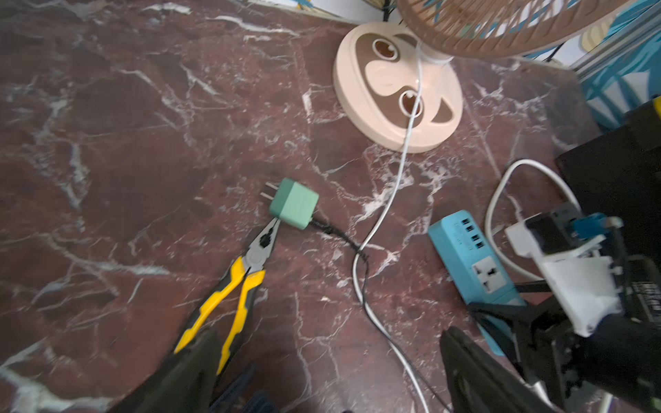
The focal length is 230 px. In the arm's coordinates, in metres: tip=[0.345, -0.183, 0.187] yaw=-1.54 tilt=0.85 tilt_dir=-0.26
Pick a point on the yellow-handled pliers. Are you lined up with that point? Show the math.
Yellow-handled pliers: pixel (246, 268)
Going straight down, the gripper lands at: (281, 309)
Offset right in the image ≈ -0.039 m
Offset up in the image ≈ 0.038 m
Image right, in the arm's axes = (cos(yaw), sin(yaw)) = (cos(-1.54), sin(-1.54)) = (0.031, -1.000)
Image up, in the arm's axes = (-sin(yaw), cos(yaw)) = (1.000, 0.031)
Move = offset right × image right + offset up × image up = -0.039 × (0.031, -1.000) + 0.038 × (1.000, 0.031) = (0.037, 0.040) m
New position = tip + move = (0.345, -0.183) + (0.037, 0.040) = (0.382, -0.143) m
Length of the move = √(0.037² + 0.040²) = 0.054 m
Lined up (within 0.02 m)? 0.054 ≥ 0.02, so no
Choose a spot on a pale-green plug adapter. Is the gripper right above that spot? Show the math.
Pale-green plug adapter: pixel (294, 200)
Going straight down, the gripper lands at: (281, 309)
Offset right in the image ≈ 0.004 m
Offset up in the image ≈ 0.107 m
Image right, in the arm's axes = (cos(yaw), sin(yaw)) = (cos(-1.54), sin(-1.54)) = (0.031, -1.000)
Image up, in the arm's axes = (-sin(yaw), cos(yaw)) = (1.000, 0.031)
Move = offset right × image right + offset up × image up = 0.004 × (0.031, -1.000) + 0.107 × (1.000, 0.031) = (0.107, -0.001) m
New position = tip + move = (0.345, -0.183) + (0.107, -0.001) = (0.452, -0.184) m
Length of the move = √(0.107² + (-0.001)²) = 0.107 m
Lined up (within 0.02 m)? 0.107 ≥ 0.02, so no
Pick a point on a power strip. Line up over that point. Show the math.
Power strip: pixel (473, 265)
Going straight down, the gripper lands at: (281, 309)
Offset right in the image ≈ 0.229 m
Offset up in the image ≈ 0.044 m
Image right, in the arm's axes = (cos(yaw), sin(yaw)) = (cos(-1.54), sin(-1.54)) = (0.031, -1.000)
Image up, in the arm's axes = (-sin(yaw), cos(yaw)) = (1.000, 0.031)
Move = offset right × image right + offset up × image up = 0.229 × (0.031, -1.000) + 0.044 × (1.000, 0.031) = (0.051, -0.228) m
New position = tip + move = (0.345, -0.183) + (0.051, -0.228) = (0.396, -0.411) m
Length of the move = √(0.051² + (-0.228)²) = 0.234 m
Lined up before the move (within 0.02 m)? 0.234 ≥ 0.02, so no
